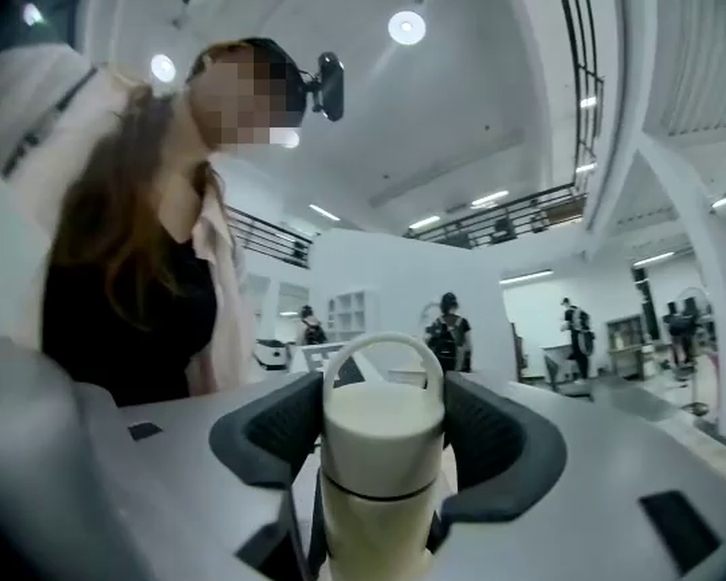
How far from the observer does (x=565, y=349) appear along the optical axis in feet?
9.954

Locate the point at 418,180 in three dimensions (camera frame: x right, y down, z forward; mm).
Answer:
(1671, -3422, 5619)

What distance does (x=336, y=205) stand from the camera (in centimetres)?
697.5

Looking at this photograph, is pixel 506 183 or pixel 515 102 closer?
pixel 515 102

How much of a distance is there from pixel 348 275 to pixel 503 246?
124.52 inches

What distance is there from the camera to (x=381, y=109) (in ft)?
11.684

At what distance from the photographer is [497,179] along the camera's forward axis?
5103 millimetres

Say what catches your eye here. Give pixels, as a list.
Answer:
- loop handle (384, 342)
- lid (384, 423)

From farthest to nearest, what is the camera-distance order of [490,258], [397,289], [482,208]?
[482,208]
[397,289]
[490,258]

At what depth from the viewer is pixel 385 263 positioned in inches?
128.53

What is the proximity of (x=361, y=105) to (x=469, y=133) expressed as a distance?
2778mm

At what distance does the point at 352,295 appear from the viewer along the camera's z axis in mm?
3512

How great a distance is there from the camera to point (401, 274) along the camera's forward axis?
302.0cm

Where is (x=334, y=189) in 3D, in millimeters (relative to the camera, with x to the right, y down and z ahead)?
(-973, -3280, 6197)

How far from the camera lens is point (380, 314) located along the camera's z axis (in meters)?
3.117

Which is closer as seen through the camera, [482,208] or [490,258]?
[490,258]

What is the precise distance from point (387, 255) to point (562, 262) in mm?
4023

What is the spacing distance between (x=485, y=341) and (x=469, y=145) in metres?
5.170
